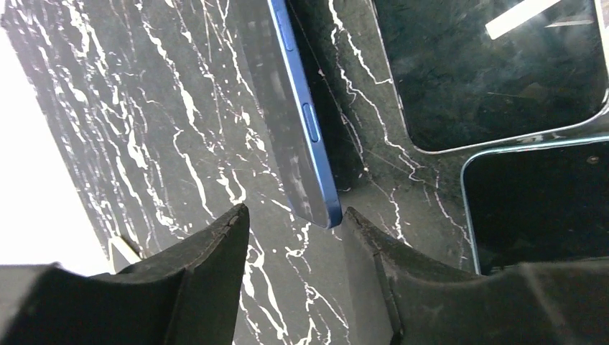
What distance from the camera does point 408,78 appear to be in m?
0.138

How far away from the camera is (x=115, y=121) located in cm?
35.0

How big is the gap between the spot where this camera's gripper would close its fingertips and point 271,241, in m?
0.096

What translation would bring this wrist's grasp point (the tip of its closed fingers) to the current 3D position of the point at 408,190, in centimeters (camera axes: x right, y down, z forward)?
(5.9, -1.0, 1.0)

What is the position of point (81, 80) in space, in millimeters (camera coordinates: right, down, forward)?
(-269, -118, 379)

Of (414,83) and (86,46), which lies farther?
(86,46)

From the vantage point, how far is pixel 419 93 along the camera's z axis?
5.40 inches

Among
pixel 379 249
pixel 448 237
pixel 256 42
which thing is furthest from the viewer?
pixel 256 42

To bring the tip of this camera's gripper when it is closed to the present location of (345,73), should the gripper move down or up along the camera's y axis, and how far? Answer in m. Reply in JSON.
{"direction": "up", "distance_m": 0.072}

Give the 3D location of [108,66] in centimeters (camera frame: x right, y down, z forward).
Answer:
(-20.2, -11.6, 32.6)

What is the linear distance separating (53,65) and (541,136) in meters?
0.550

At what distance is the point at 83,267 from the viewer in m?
0.501

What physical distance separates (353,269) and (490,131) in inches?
3.12

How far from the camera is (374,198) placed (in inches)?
6.81

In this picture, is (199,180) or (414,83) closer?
(414,83)

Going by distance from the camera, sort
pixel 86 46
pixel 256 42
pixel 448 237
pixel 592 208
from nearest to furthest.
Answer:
1. pixel 592 208
2. pixel 448 237
3. pixel 256 42
4. pixel 86 46

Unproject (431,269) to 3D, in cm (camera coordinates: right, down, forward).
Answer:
(3.2, 2.3, 7.5)

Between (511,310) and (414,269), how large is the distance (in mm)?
39

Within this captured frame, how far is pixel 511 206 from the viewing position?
0.128m

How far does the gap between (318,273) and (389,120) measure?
11.7cm

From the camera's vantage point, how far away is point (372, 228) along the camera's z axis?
0.371ft

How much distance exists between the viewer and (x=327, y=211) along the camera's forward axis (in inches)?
5.44

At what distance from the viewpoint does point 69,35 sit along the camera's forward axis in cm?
36.7

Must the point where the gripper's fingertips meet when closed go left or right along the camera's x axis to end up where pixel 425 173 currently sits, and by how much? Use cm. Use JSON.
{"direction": "right", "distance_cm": 6.4}

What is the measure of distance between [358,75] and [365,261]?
0.329ft

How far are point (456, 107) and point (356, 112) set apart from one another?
5.1 cm

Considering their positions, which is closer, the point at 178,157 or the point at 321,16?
the point at 321,16
